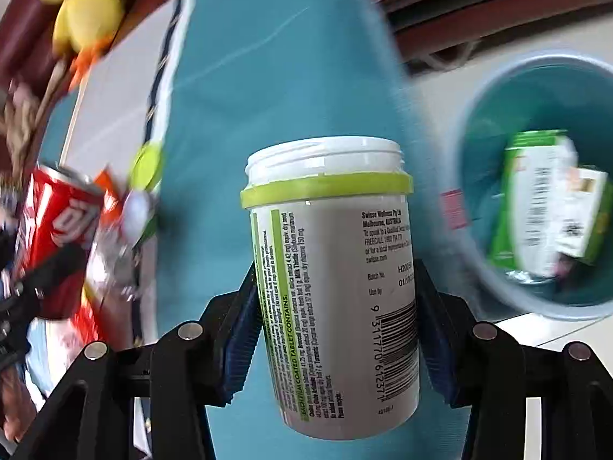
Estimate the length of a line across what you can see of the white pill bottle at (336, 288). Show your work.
Real span ≈ 4.5 cm
Edge pixels: (258, 292), (414, 285)
Span in the image = √((414 - 258)² + (292 - 285)²) = 156 px
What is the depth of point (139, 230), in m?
0.272
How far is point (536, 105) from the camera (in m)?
0.294
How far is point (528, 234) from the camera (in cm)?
31.1
